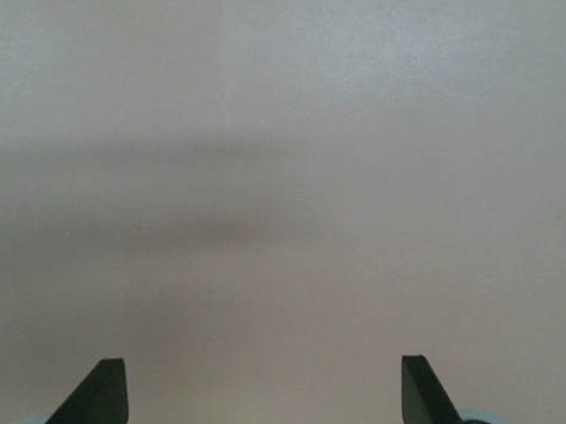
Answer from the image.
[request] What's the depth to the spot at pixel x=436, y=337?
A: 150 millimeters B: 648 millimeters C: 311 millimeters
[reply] B
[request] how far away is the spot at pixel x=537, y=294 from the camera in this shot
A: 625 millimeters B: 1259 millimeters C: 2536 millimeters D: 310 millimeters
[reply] A
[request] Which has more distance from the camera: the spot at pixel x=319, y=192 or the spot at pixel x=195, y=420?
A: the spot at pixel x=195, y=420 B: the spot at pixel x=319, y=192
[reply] A
